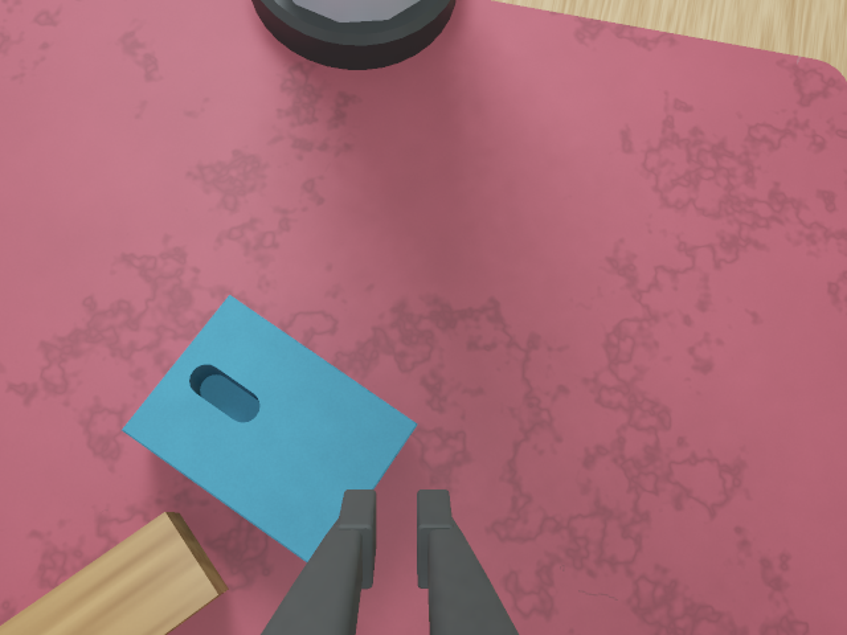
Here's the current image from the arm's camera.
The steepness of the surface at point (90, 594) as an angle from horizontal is 0°.
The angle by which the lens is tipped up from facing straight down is 16°.
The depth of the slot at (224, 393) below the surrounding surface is 18mm.
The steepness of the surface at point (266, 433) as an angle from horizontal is 0°.
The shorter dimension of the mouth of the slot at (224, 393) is 10mm.
